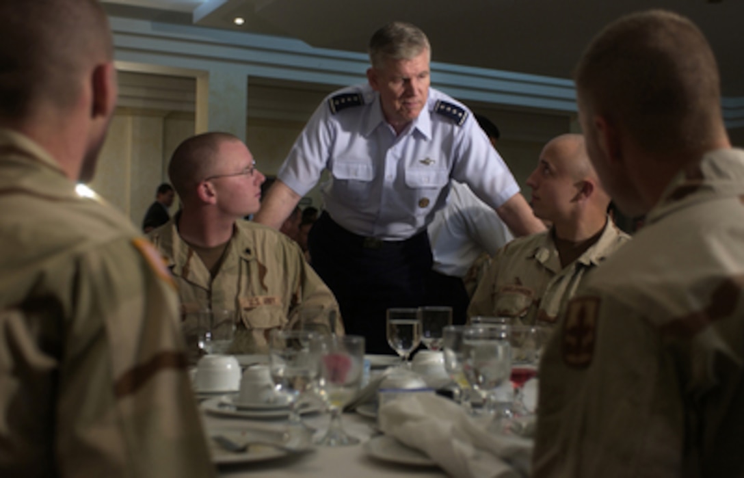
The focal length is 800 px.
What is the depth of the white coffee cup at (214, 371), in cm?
177.1
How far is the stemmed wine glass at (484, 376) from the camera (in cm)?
137.9
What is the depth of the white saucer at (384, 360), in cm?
226.8
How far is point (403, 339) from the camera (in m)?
1.99
